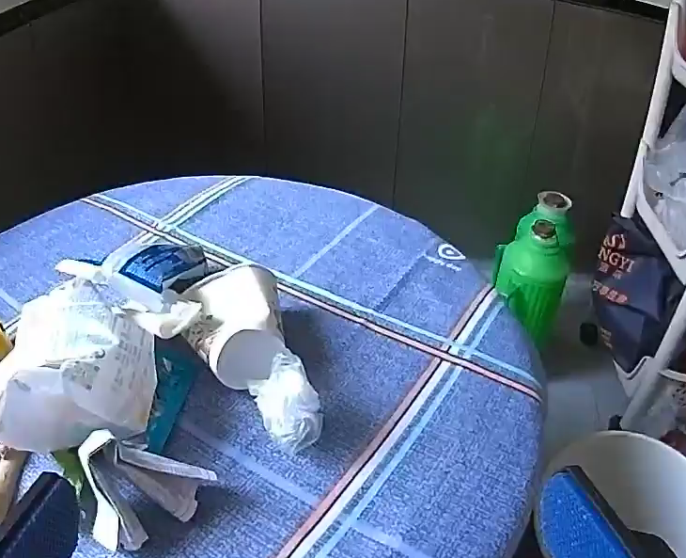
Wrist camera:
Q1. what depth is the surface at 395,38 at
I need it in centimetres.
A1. 111.4 centimeters from the camera.

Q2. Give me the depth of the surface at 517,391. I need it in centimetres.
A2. Its depth is about 39.5 centimeters.

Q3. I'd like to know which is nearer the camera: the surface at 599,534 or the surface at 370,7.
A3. The surface at 599,534.

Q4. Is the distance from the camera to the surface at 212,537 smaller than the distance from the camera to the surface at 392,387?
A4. Yes

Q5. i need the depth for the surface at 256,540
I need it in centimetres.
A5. Around 30.0 centimeters.

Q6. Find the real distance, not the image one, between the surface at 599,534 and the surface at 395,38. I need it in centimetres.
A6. Just about 116.3 centimeters.

